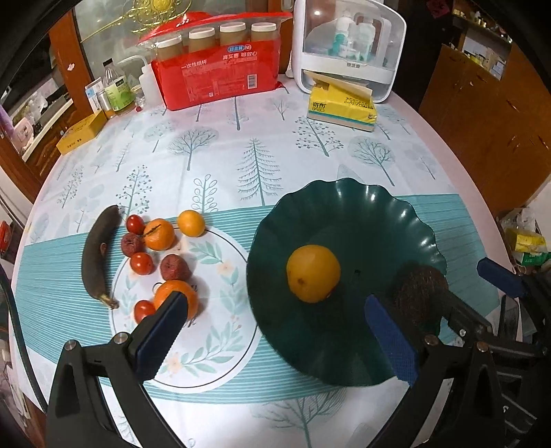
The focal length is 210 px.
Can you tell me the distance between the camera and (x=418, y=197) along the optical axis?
283 millimetres

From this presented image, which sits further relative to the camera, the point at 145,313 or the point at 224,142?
the point at 224,142

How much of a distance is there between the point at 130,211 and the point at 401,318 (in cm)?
34.4

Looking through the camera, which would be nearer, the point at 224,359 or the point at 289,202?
the point at 224,359

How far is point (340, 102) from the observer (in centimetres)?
32.7

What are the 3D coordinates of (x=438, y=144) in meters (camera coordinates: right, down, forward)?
(0.405, -0.218, 0.369)

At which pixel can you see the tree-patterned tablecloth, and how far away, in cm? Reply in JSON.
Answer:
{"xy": [241, 155], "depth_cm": 31.8}

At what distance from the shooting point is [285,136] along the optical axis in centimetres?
34.4

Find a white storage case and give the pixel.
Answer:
(348, 48)

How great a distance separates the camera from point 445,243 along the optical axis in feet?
0.801

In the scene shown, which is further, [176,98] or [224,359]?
[176,98]

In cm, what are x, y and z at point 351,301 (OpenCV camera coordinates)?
(8.1, 7.1, 20.5)

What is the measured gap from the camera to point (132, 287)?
0.214 m

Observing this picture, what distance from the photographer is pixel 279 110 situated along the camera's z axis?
39.1cm

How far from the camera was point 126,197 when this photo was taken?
28.2 centimetres

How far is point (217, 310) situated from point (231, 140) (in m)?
0.277

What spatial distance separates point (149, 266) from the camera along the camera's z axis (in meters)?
0.217

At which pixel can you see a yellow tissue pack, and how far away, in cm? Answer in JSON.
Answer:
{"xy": [341, 109], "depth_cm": 33.5}

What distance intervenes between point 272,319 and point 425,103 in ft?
7.686

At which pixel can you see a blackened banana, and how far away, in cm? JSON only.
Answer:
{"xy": [98, 253], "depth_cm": 21.2}

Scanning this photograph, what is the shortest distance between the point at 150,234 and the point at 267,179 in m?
0.173
